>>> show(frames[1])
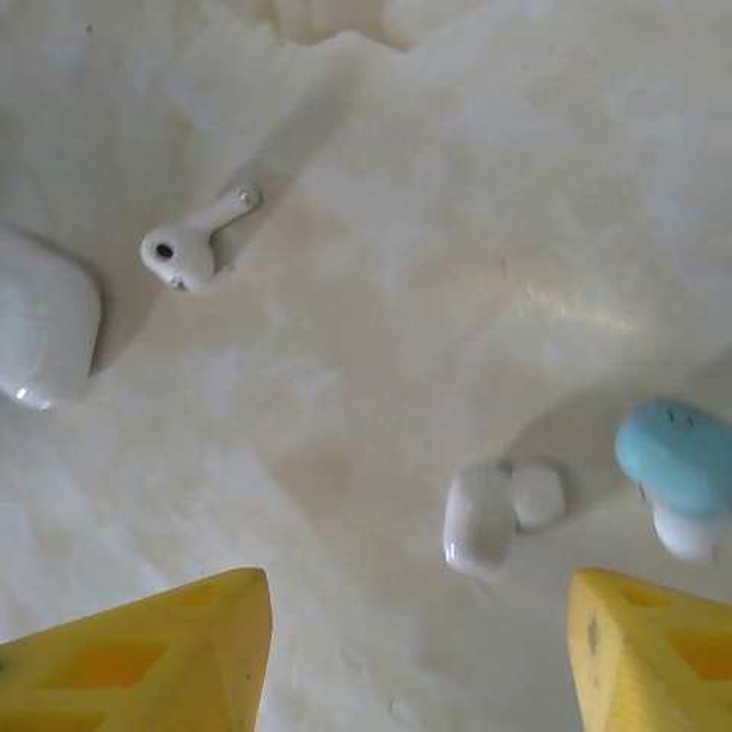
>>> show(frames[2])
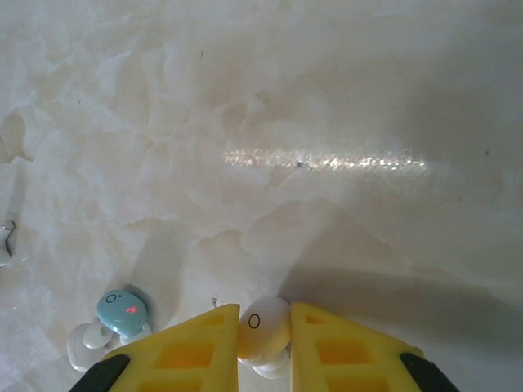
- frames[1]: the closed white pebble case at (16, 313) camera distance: 163 millimetres
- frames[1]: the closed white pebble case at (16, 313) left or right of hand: Left
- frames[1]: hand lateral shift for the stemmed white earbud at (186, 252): 54 millimetres to the left
